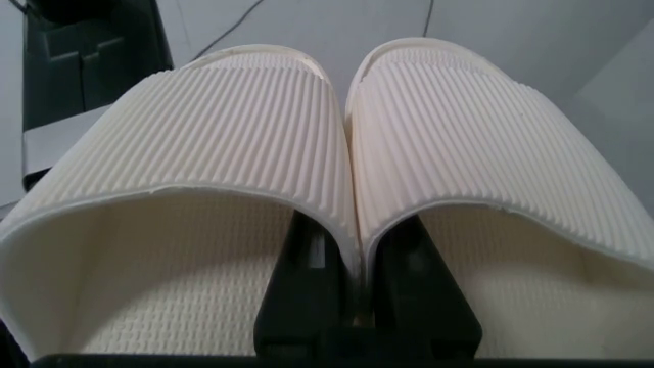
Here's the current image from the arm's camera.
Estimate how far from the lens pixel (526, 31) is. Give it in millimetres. 349 millimetres.
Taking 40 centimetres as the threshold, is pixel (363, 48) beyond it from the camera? Yes.
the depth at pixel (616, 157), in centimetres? 29.5 centimetres.
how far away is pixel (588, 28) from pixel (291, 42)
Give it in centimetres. 68.2 centimetres.
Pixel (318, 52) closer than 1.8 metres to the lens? Yes.
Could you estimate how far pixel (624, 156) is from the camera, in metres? 0.288 metres.
